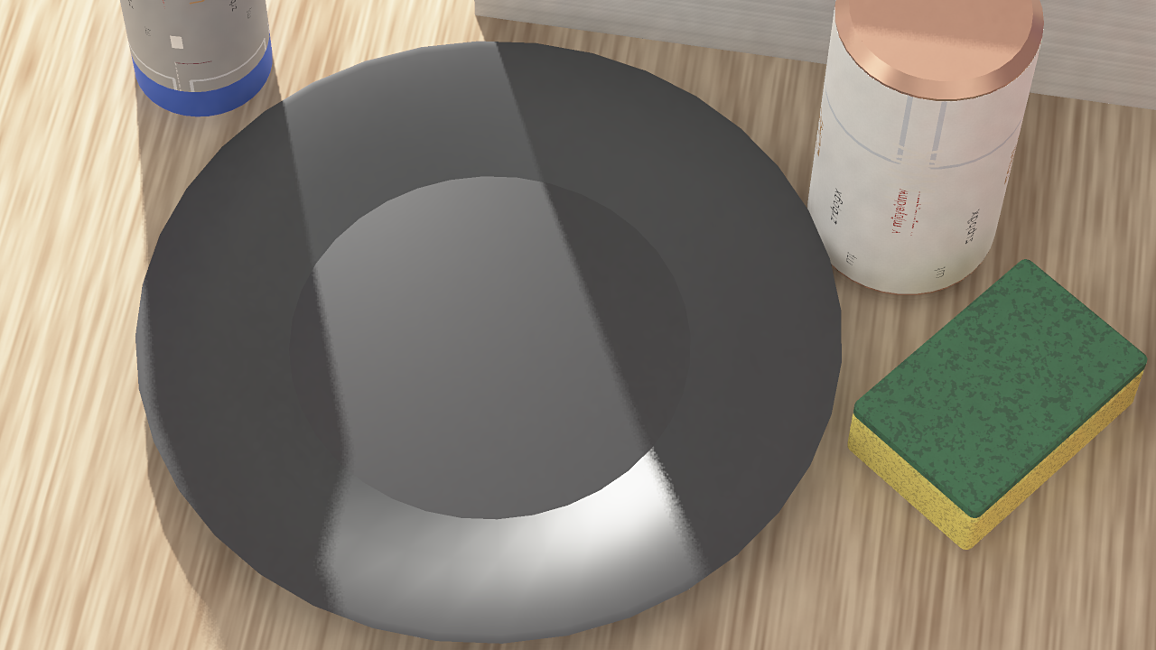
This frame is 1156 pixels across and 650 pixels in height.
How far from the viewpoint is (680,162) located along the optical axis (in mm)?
1008

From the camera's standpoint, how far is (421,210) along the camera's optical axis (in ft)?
3.301

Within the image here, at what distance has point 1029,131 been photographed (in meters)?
1.031

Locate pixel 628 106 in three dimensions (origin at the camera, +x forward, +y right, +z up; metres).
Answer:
(1.019, 0.018, 0.077)

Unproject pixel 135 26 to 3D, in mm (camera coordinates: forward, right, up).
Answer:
(998, -153, 104)

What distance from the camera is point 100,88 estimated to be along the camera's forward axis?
3.405 ft

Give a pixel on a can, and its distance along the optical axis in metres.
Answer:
(919, 135), 0.910 metres

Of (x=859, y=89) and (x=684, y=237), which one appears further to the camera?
(x=684, y=237)

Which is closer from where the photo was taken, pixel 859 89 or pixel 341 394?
pixel 859 89

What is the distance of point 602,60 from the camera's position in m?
1.026

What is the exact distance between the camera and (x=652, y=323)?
3.224 feet

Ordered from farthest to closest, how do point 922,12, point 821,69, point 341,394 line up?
point 821,69
point 341,394
point 922,12

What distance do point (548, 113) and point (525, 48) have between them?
0.088 ft

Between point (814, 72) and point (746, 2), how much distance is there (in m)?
0.040

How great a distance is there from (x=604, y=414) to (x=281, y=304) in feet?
0.387

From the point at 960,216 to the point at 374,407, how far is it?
0.205 meters

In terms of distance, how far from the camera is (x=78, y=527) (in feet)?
3.098

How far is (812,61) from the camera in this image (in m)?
1.047

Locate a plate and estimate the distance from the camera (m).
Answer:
[489,342], 0.978 m
